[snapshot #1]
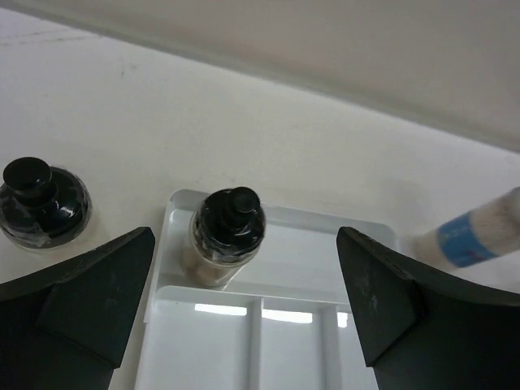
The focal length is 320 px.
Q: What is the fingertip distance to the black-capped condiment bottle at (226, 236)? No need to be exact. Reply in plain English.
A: Roughly 93 mm.
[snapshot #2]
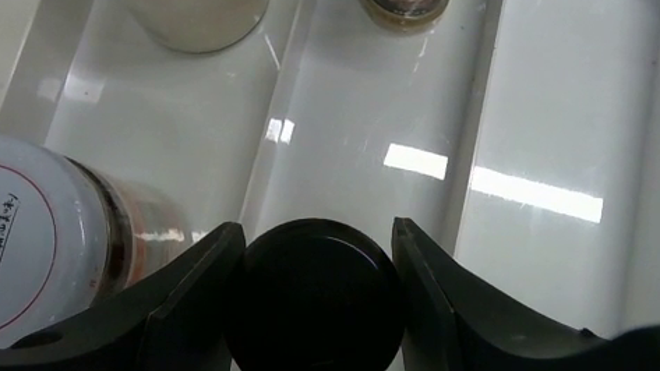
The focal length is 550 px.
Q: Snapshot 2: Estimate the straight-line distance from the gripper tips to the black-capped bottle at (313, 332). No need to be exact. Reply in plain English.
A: Distance is 33 mm.
